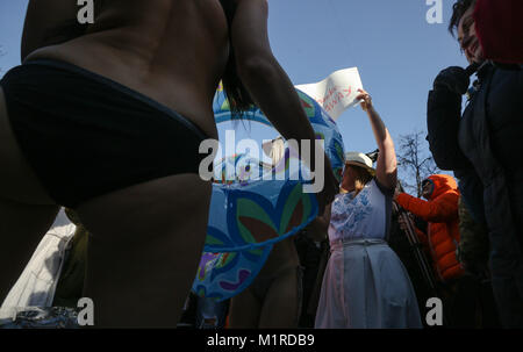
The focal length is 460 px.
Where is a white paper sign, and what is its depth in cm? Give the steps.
Location: (336, 91)
Opposite edges: (313, 98), (360, 83)
Apparent size = sqrt((360 - 313)**2 + (98 - 83)**2) = 49 px
Actual size ~ 33.7 cm
Distance from the camera = focal length * actual size / apparent size = 460 * 33.7 / 49 = 316.4 cm
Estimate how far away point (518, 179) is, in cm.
207.4
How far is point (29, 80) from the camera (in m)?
1.486
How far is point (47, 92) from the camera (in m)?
1.474
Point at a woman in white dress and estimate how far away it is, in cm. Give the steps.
Location: (364, 246)
Opposite edges: (364, 328), (366, 93)
Apparent size = sqrt((366 - 364)**2 + (328 - 93)**2) = 235 px
Actual size ~ 161.0 cm
Distance from the camera = focal length * actual size / apparent size = 460 * 161.0 / 235 = 315.1 cm
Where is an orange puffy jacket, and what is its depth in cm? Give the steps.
Location: (439, 223)
Opposite edges: (430, 177), (449, 278)
Apparent size = sqrt((449 - 430)**2 + (278 - 177)**2) = 103 px
Actual size ~ 84.7 cm
Distance from the camera = focal length * actual size / apparent size = 460 * 84.7 / 103 = 378.3 cm
